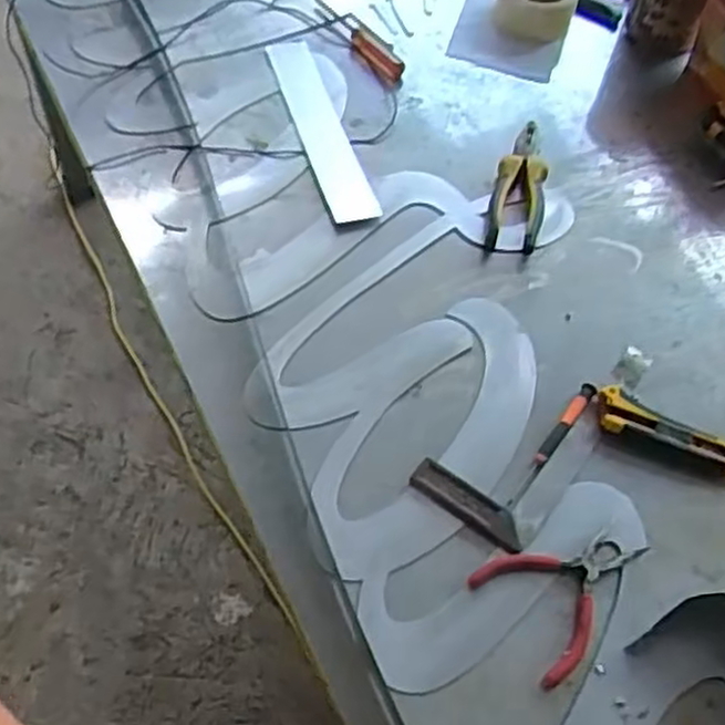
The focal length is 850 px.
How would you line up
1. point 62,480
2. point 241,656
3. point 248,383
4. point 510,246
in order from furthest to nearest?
point 62,480
point 241,656
point 510,246
point 248,383

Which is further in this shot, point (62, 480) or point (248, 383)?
point (62, 480)

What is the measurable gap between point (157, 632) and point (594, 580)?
93.3cm

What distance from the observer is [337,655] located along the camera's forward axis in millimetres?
652

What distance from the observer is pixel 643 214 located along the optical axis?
966 millimetres

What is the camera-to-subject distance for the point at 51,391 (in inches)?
64.39

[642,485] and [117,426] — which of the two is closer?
[642,485]

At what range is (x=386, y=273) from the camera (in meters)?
0.885

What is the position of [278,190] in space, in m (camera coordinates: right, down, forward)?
(-0.093, -0.188, 0.934)

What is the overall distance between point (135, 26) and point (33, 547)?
902 mm

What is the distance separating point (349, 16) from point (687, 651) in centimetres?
85.5

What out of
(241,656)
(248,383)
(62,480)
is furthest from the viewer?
(62,480)

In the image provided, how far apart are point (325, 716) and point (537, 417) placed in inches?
30.44

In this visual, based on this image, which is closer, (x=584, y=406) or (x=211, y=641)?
(x=584, y=406)

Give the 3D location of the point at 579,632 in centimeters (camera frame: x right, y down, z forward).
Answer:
(17.4, 21.7, 67.6)

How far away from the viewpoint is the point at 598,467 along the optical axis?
0.769 metres

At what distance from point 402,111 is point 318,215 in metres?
0.198

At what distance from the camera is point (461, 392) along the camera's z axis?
80.7 cm

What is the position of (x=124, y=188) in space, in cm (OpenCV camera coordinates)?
(-26.4, -19.3, 94.0)

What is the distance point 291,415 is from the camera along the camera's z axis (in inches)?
30.56

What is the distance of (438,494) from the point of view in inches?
28.92

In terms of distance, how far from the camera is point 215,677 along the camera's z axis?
1.369 m

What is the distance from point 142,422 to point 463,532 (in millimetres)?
1041
